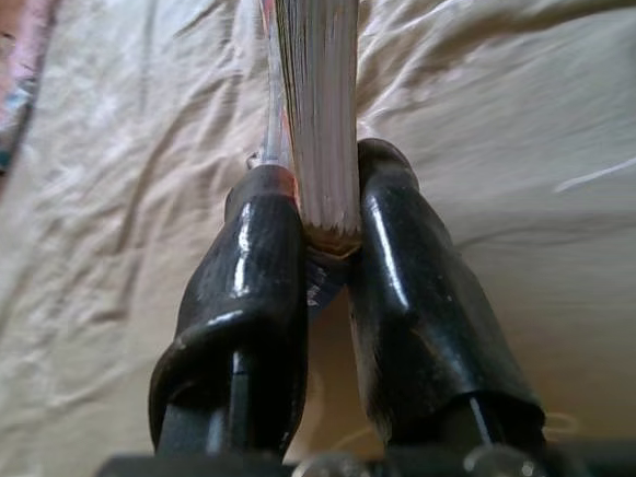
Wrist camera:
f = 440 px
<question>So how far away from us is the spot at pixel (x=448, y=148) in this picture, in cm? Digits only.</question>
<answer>24.5</answer>
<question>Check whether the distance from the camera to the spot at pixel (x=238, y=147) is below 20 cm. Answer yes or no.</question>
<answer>no</answer>
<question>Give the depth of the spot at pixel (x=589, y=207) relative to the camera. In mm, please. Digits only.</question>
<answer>191</answer>
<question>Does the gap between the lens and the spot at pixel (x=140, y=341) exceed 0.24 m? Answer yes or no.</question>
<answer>yes</answer>
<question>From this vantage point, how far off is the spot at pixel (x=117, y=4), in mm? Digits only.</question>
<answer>692</answer>
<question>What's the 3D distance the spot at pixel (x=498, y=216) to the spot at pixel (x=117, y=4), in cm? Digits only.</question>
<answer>73.3</answer>
